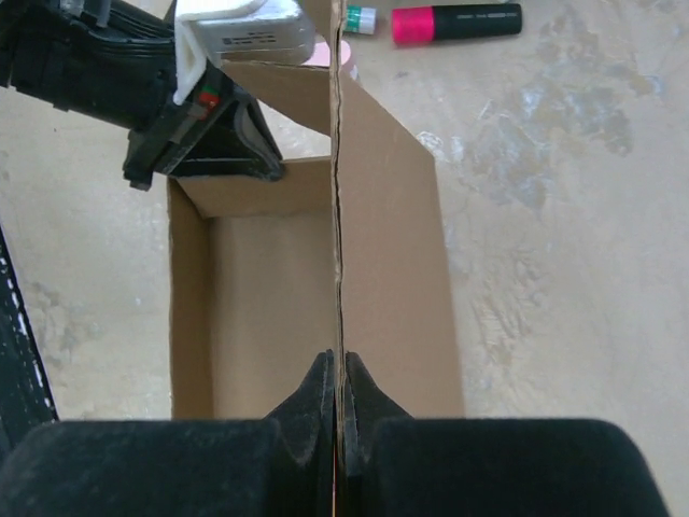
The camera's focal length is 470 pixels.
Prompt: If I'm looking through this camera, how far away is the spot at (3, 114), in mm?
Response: It's 411 mm away.

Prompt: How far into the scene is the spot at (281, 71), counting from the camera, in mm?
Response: 183 mm, roughly.

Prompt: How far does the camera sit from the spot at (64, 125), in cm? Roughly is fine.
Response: Its depth is about 41 cm.

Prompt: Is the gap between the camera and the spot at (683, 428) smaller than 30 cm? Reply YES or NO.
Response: NO.

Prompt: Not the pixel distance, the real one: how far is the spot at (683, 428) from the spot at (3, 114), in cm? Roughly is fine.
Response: About 63 cm apart.

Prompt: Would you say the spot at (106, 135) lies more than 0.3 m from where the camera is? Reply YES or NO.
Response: YES.

